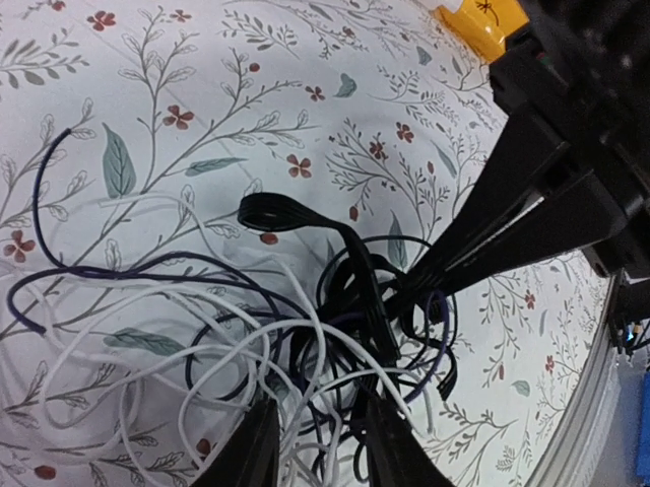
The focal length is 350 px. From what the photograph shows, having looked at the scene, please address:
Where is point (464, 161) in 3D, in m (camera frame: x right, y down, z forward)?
(0.112, -0.060, 0.251)

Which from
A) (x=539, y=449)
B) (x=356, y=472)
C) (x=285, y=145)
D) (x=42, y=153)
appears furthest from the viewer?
(x=539, y=449)

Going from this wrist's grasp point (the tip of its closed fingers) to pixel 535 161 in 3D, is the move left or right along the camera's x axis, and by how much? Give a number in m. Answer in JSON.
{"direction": "right", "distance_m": 0.067}

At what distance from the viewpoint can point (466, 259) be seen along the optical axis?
11.6 cm

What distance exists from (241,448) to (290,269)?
0.09 m

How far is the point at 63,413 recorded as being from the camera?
0.274 feet

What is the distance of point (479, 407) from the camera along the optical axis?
0.18 metres

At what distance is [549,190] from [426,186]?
11.5 cm

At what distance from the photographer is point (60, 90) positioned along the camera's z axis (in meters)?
0.11

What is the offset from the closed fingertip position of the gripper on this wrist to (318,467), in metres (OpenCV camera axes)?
(-0.002, 0.042, 0.028)

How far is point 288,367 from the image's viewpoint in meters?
0.13

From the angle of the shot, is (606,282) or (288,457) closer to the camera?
(288,457)

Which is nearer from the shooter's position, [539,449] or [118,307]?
[118,307]

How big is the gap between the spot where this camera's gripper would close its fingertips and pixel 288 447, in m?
0.04

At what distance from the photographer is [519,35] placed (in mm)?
95

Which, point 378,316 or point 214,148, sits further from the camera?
point 214,148

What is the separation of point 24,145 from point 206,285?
9.7 cm

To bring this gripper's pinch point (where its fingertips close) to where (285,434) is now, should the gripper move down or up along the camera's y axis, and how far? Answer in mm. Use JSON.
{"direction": "down", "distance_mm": 23}

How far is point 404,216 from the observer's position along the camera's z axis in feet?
0.63

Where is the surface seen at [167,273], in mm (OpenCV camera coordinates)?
(-57, 13, 119)

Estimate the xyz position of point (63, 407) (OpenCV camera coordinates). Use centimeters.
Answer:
(-8.7, 5.7, 8.4)

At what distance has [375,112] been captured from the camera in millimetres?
211

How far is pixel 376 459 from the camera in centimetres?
7.8

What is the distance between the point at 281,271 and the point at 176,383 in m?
0.06

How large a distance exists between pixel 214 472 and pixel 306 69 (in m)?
0.20

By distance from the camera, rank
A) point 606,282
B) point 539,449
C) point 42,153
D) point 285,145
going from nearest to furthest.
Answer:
point 42,153 < point 285,145 < point 539,449 < point 606,282

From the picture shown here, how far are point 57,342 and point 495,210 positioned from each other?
15.4 centimetres
